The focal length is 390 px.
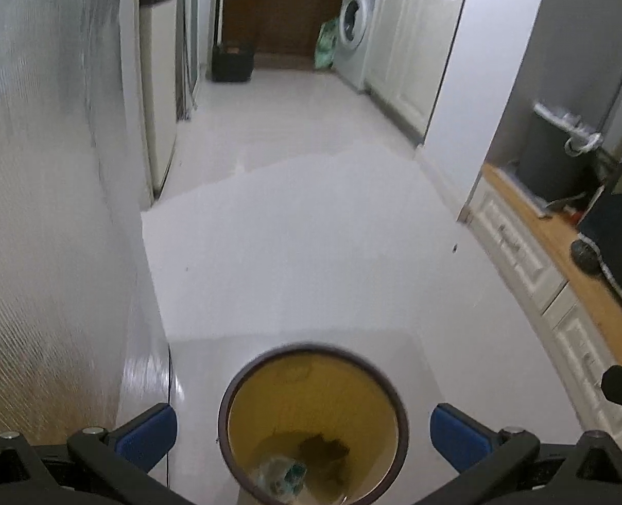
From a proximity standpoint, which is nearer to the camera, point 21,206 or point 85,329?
point 21,206

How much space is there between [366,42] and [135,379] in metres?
2.295

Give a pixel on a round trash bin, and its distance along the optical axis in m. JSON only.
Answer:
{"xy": [312, 426], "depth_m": 0.655}

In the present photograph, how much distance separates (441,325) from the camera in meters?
0.955

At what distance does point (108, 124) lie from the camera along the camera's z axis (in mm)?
356

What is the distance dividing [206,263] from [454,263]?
743 mm

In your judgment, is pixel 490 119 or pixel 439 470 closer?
pixel 439 470

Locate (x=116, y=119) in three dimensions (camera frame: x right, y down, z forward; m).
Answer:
(-0.219, -0.162, 0.384)

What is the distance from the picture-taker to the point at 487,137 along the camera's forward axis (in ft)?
3.782

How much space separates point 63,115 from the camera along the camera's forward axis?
23.3 centimetres

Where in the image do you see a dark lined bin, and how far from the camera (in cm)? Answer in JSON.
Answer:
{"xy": [557, 153], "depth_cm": 94.9}

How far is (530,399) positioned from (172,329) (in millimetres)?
901

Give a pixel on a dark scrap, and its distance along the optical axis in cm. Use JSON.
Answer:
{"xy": [325, 449], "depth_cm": 64.0}

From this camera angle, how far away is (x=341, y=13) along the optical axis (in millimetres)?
2346

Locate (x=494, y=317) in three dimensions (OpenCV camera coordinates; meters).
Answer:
(0.527, 0.170, 1.006)

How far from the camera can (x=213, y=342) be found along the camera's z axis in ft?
2.697

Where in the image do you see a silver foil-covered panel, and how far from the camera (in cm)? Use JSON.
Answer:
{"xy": [6, 230], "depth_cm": 16.4}

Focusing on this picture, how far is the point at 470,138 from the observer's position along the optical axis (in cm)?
124.5

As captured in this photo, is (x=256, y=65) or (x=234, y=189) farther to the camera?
(x=256, y=65)

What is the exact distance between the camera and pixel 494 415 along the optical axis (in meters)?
0.768

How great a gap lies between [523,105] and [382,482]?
114.6 cm
